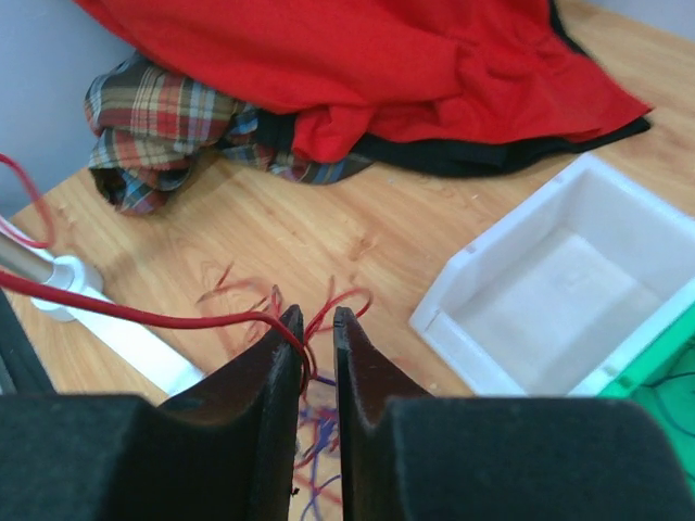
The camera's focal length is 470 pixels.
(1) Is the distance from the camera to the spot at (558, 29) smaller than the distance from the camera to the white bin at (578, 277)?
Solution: no
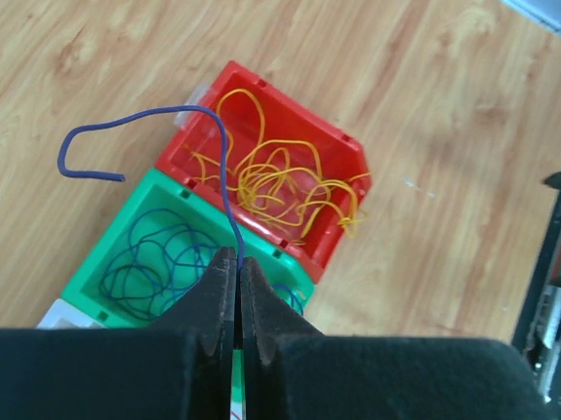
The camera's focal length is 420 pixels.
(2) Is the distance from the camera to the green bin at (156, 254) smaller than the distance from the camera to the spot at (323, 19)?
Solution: yes
